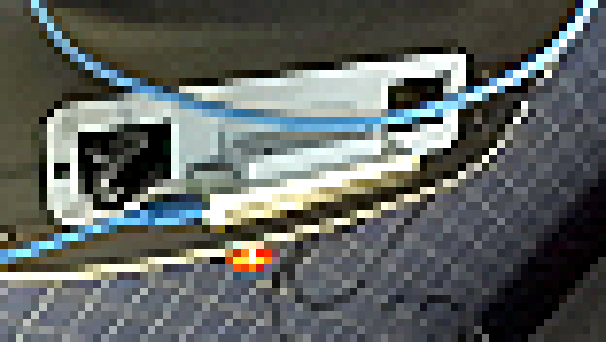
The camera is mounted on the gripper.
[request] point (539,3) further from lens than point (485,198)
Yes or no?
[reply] No.
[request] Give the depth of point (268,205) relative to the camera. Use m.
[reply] Around 0.296 m.
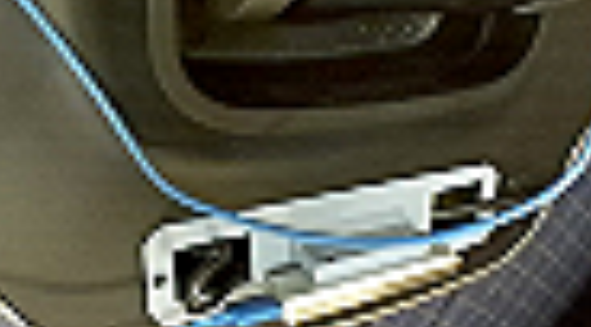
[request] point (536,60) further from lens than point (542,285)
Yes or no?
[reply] No.
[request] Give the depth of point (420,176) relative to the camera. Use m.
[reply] Around 0.337 m.
